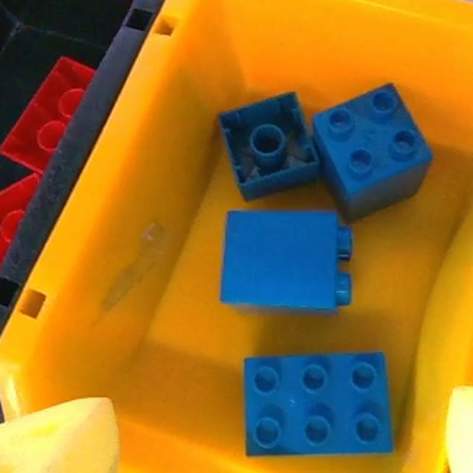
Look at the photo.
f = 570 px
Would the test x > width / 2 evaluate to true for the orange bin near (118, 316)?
No
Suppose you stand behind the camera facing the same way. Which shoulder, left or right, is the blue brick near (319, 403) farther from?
Left
